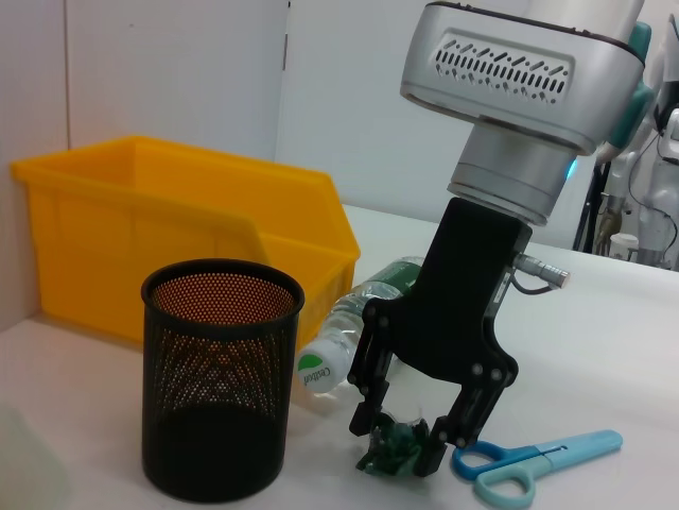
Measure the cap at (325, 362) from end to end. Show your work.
True span ≈ 3.6 cm
Opposite edges: (301, 382), (345, 347)
Apparent span = √((345 - 301)² + (382 - 347)²) = 56 px
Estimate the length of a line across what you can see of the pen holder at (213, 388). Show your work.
True span ≈ 7.6 cm
Opposite edges: (143, 380), (291, 380)
Apparent span = 291 - 143 = 148 px
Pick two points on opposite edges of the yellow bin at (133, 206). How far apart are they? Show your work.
True span ≈ 24.1 cm
Opposite edges: (33, 236), (357, 245)
Apparent span = √((357 - 33)² + (245 - 236)²) = 324 px
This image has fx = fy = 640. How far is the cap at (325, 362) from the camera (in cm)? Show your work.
Distance = focal length · true span / apparent span = 640 · 3.6 / 56 = 41.1 cm
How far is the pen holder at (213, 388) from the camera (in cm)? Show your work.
Distance = focal length · true span / apparent span = 640 · 7.6 / 148 = 32.9 cm
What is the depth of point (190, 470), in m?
0.333
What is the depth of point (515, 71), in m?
0.275
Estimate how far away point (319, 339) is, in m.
0.414
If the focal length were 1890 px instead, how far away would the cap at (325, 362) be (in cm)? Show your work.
Distance = focal length · true span / apparent span = 1890 · 3.6 / 56 = 121.5 cm
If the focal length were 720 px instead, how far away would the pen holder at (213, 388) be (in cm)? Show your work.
Distance = focal length · true span / apparent span = 720 · 7.6 / 148 = 37.0 cm
